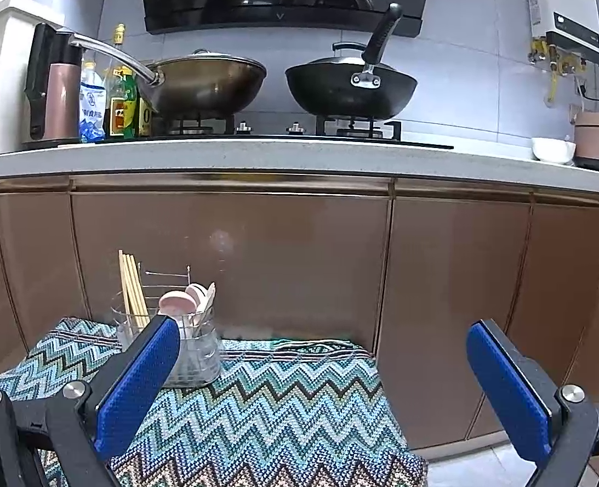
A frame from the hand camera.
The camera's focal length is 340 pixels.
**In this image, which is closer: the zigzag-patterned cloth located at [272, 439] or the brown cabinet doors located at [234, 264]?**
Should be the zigzag-patterned cloth.

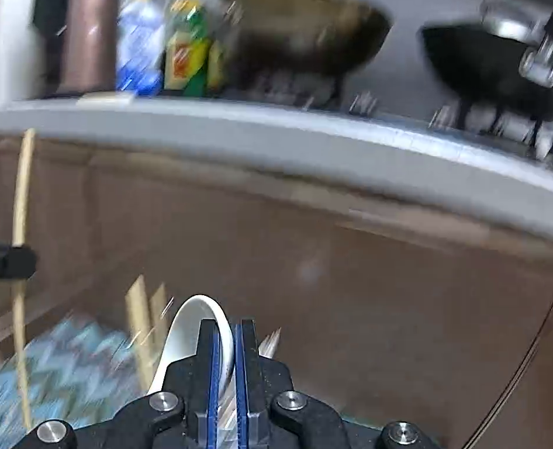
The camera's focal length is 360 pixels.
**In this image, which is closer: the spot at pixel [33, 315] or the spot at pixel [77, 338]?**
Should be the spot at pixel [77, 338].

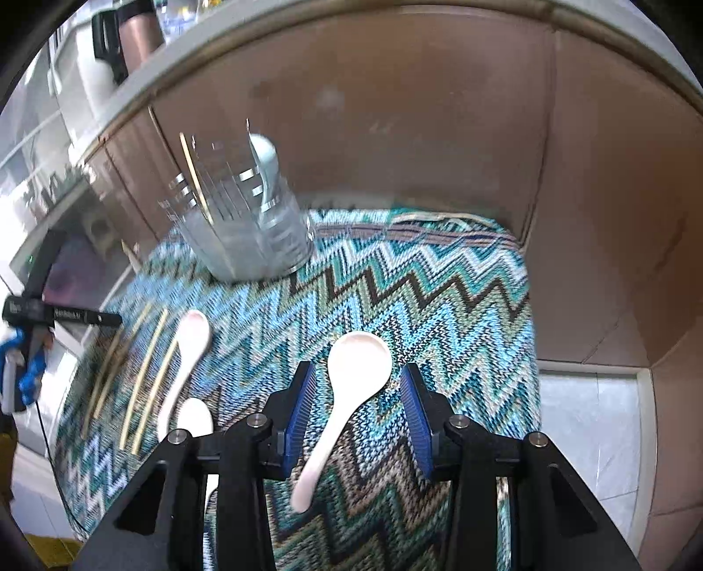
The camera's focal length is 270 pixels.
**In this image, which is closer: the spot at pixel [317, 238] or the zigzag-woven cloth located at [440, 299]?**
Should be the zigzag-woven cloth located at [440, 299].

